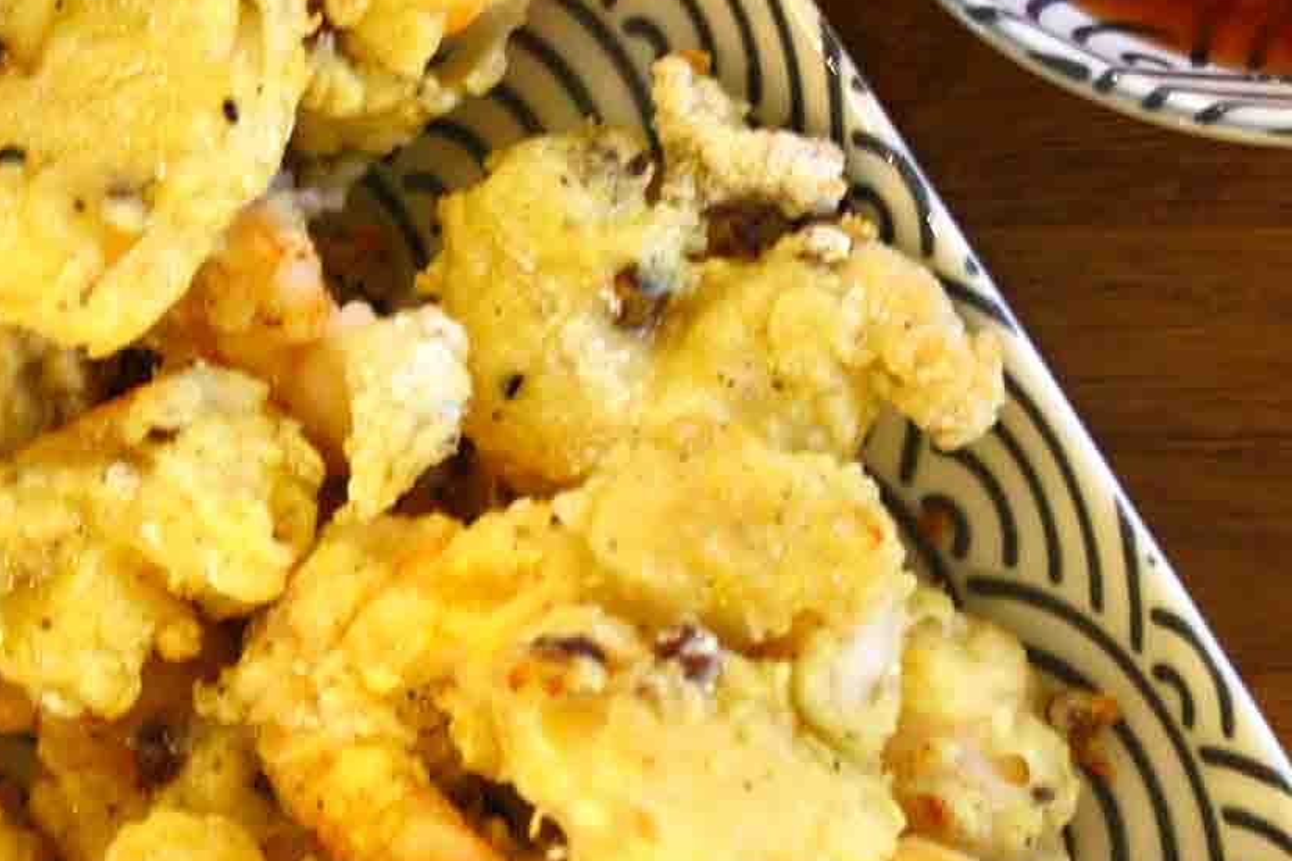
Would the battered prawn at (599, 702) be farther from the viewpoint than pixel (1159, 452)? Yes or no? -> no
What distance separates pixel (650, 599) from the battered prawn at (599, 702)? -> 1.4 centimeters
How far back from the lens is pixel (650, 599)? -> 36.2 centimeters
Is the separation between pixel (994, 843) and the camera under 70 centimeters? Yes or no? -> yes
